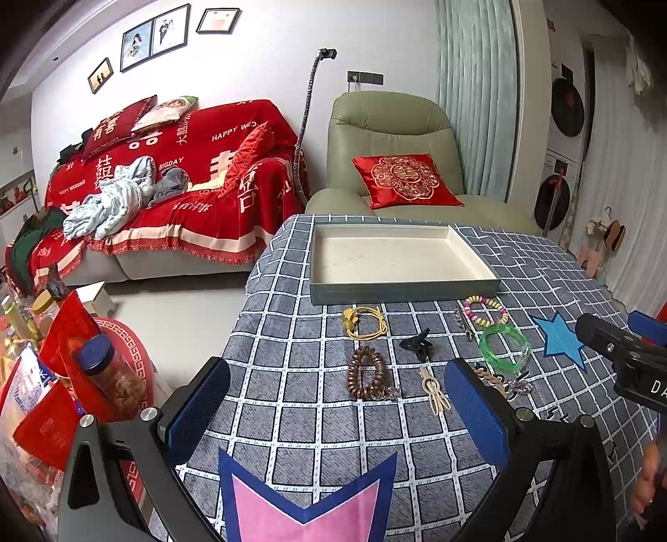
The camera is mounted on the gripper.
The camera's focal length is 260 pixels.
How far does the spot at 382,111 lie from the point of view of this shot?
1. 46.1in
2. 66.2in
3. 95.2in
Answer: 1.
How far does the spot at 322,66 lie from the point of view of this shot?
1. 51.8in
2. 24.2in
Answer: 1.
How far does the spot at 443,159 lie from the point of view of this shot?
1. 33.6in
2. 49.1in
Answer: 2.
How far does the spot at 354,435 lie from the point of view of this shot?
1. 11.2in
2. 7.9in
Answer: 2.
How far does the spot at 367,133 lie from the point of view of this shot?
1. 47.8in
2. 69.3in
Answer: 1.
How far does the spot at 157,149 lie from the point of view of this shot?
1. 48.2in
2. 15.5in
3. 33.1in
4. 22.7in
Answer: 1.
